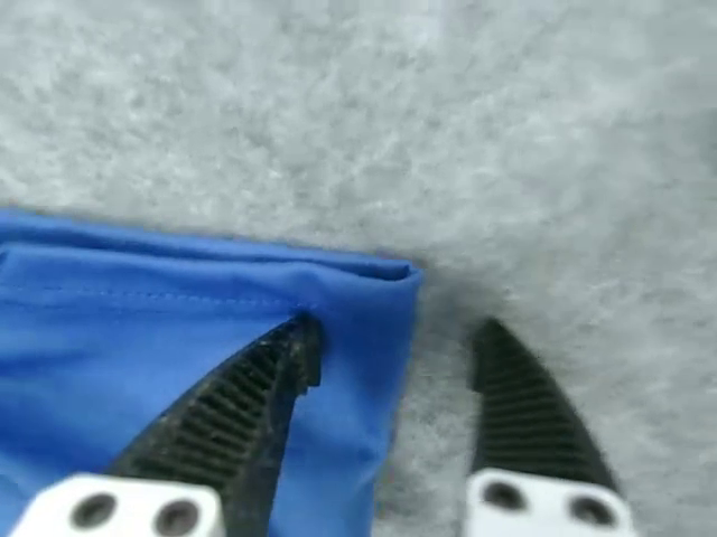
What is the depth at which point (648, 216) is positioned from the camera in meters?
0.10

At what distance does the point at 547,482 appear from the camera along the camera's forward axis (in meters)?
0.08

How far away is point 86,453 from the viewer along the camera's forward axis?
131 mm

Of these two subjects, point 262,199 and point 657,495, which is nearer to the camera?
point 262,199

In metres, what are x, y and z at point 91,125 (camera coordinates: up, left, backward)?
(0.027, 0.051, -0.100)

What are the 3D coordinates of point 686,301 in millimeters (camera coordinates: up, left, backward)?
(-9, -74, -113)

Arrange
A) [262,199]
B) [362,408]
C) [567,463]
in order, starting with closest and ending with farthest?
[567,463], [262,199], [362,408]

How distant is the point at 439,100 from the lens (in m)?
0.10

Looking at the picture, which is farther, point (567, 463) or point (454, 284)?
point (454, 284)

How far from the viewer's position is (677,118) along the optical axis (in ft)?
0.31

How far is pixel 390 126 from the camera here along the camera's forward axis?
98mm

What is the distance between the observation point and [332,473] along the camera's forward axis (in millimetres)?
134

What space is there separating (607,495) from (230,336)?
81 millimetres

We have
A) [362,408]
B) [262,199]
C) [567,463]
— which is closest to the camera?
[567,463]

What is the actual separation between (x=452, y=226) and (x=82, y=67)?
7.8 cm

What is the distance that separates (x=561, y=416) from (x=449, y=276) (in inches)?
1.40

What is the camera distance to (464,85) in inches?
3.70

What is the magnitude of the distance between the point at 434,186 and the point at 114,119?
0.06m

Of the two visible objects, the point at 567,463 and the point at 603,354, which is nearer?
the point at 567,463

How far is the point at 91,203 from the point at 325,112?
53mm

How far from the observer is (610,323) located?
11.6cm

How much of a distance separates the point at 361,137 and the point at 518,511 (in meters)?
0.07

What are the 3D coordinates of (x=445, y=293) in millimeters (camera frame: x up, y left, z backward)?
(-7, -21, -114)
